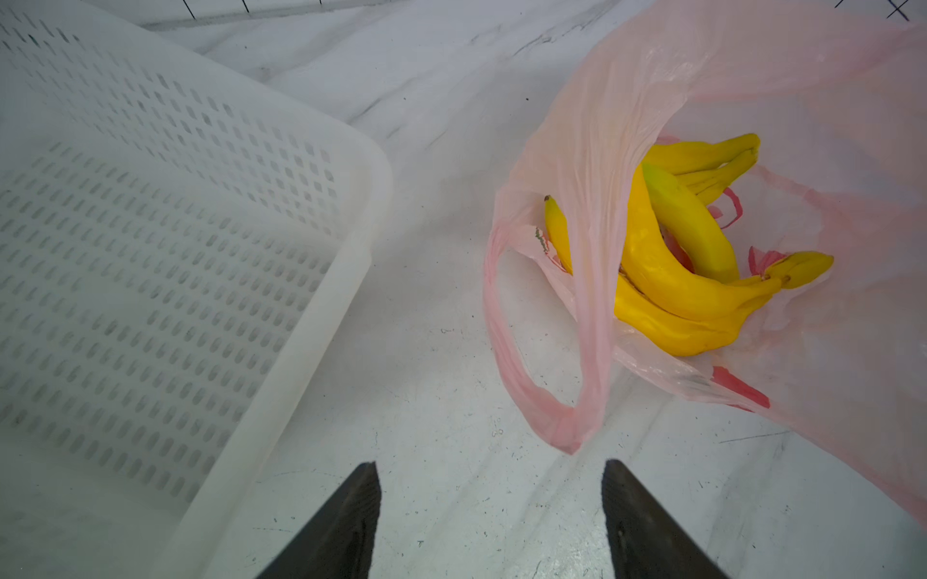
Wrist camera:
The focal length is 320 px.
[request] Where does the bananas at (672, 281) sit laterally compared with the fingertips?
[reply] 5.8 in to the right
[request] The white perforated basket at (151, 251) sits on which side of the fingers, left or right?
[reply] left
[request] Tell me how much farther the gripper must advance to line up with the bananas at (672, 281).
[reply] 6.4 in
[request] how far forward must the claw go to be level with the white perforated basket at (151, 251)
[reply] 6.5 in
